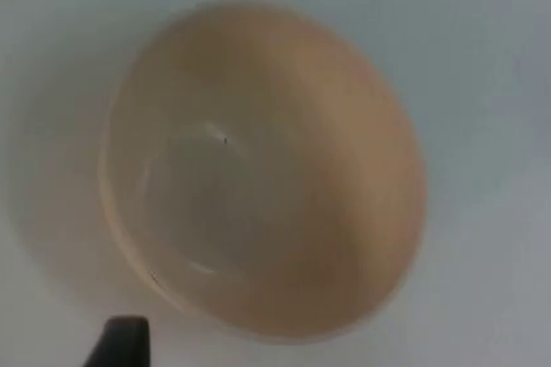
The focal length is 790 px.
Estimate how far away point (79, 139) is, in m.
0.368
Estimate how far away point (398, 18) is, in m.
0.463
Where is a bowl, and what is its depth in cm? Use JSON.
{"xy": [263, 169], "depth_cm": 39.0}
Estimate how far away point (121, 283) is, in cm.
35.3
